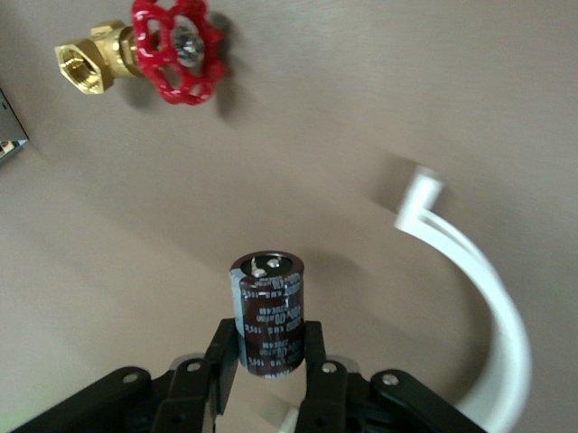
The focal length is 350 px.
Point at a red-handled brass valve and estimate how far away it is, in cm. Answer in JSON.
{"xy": [172, 50], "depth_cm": 13.8}
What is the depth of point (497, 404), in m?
0.170
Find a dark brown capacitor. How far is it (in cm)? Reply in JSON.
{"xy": [267, 302], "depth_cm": 13.1}
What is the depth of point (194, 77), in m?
0.152
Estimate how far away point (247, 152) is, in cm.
18.7
